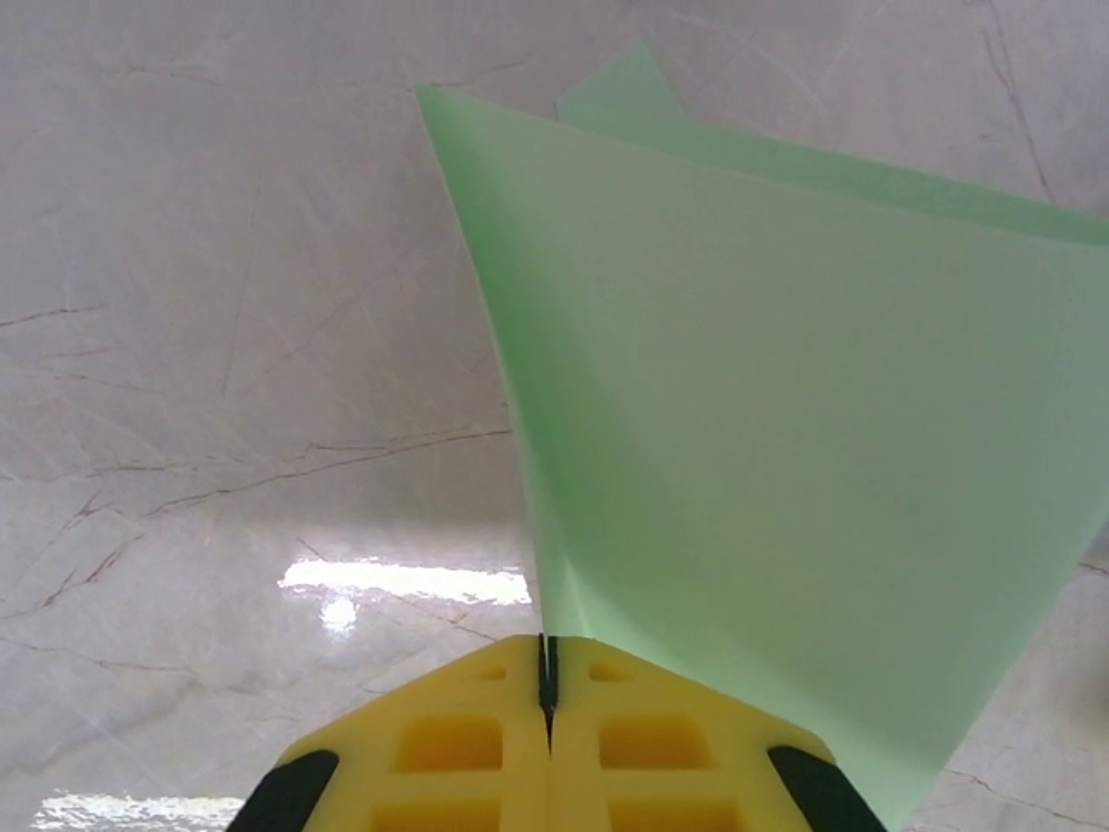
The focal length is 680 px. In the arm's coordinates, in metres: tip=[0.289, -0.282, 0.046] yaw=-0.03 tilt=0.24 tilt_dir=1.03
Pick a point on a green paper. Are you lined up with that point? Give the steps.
Green paper: pixel (810, 408)
Spot straight below the gripper: (530, 577)
Gap right in the image ≈ 0.047 m
Gap up in the image ≈ 0.030 m
Image right, in the arm's axes = (cos(yaw), sin(yaw)) = (cos(-0.03), sin(-0.03)) = (1.000, -0.030)
Image up, in the arm's axes = (-sin(yaw), cos(yaw)) = (0.030, 1.000)
Move = gap right · image right + gap up · image up = 0.047 · (1.000, -0.030) + 0.030 · (0.030, 1.000) = (0.048, 0.029) m
Goal = tip + move = (0.289, -0.282) + (0.048, 0.029) = (0.337, -0.253) m
Distance to move = √(0.048² + 0.029²) = 0.056 m
Lined up (within 0.02 m)? 0.056 ≥ 0.02, so no
